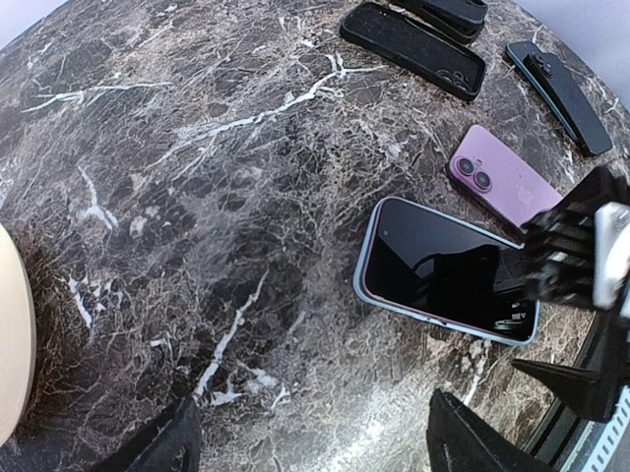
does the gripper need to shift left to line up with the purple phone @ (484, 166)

no

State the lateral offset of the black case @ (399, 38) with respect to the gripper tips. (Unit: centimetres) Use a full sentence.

The TCP must translate sideways to align with the black case @ (399, 38), by 9.0 centimetres to the right.

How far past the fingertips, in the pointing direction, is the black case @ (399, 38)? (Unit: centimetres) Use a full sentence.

The forward distance from the fingertips along the approach axis to the black case @ (399, 38) is 28.9 centimetres.

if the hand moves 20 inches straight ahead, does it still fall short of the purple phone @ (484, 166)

no

